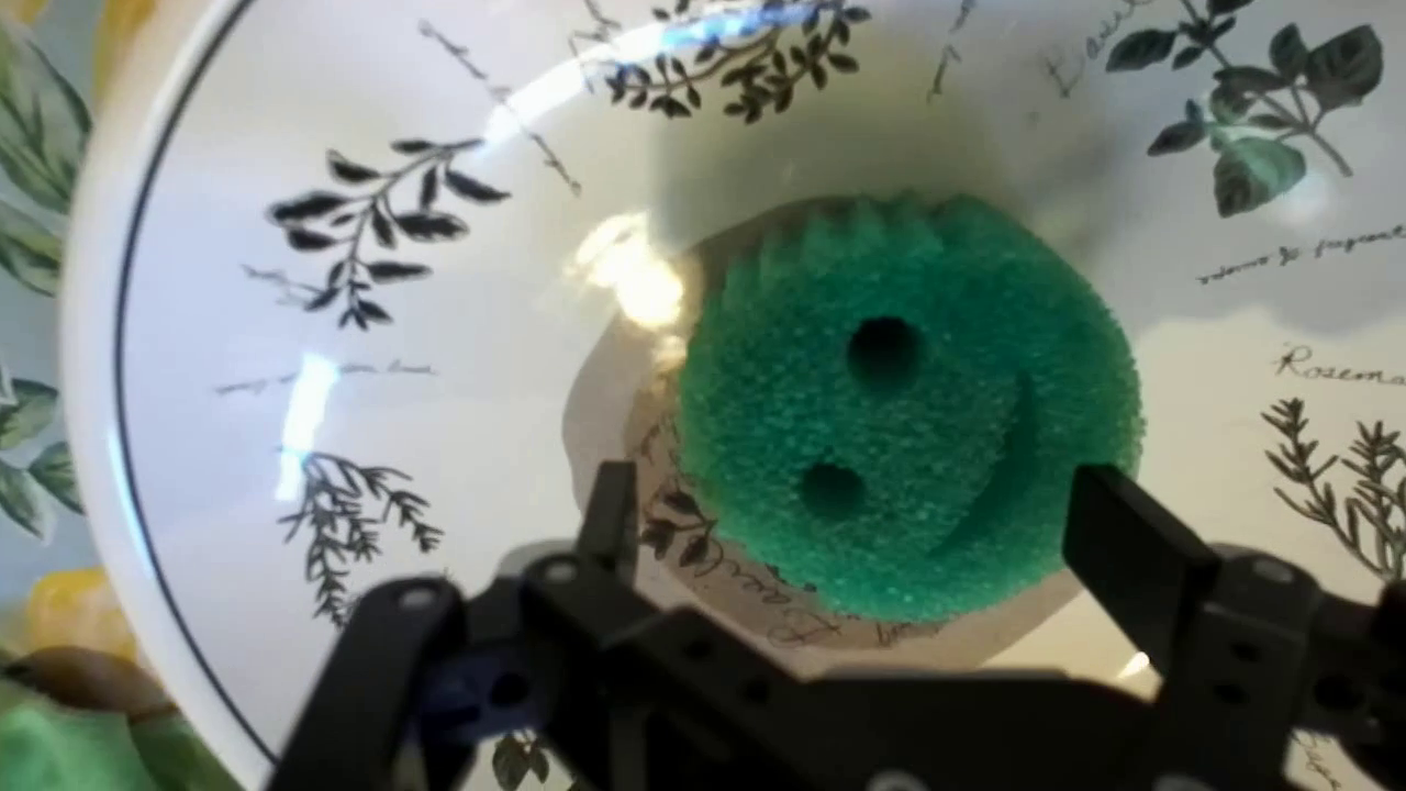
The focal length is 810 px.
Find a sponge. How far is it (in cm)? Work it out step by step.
Position in the image: (935, 331)
Endpoints: (777, 571), (1035, 235)
Span in pixels = √((1035 - 777)² + (571 - 235)²) = 424 px
Physical span ≈ 9.0 cm
Depth = focal length · physical span / span in pixels = 810 · 9.0 / 424 = 17.2 cm
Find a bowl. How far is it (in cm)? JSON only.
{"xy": [383, 253], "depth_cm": 19.5}
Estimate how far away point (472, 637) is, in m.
0.110
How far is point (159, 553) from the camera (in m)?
0.192
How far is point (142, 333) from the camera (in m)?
0.170
